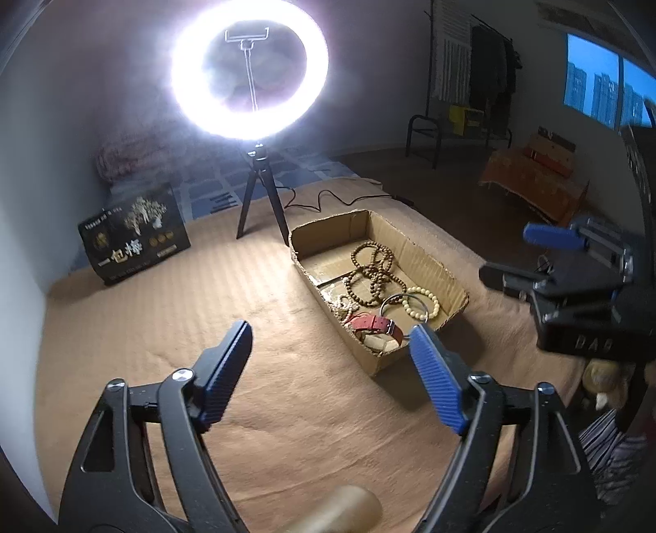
Work out how far the spot at x=199, y=104 is from the camera's viewpoint.
A) 105 centimeters
B) 17 centimeters
C) 32 centimeters
D) 58 centimeters
C
Need to know the nearer one: the spot at x=502, y=135 or the spot at x=488, y=331.
A) the spot at x=488, y=331
B) the spot at x=502, y=135
A
ok so the spot at x=483, y=244 and the spot at x=222, y=330, which one is further away from the camera in this shot
A) the spot at x=222, y=330
B) the spot at x=483, y=244
B
Give the 3D distance separating the spot at x=222, y=330 and the spot at x=376, y=144.
A) 514 centimeters
B) 318 centimeters
C) 122 centimeters
D) 197 centimeters
D
What's nearer the camera in this picture, the spot at x=376, y=144 or the spot at x=302, y=55?
A) the spot at x=302, y=55
B) the spot at x=376, y=144
A
Compute the norm of the vector from the spot at x=483, y=244 to the spot at x=502, y=135.
A) 86 centimeters
B) 178 centimeters
B
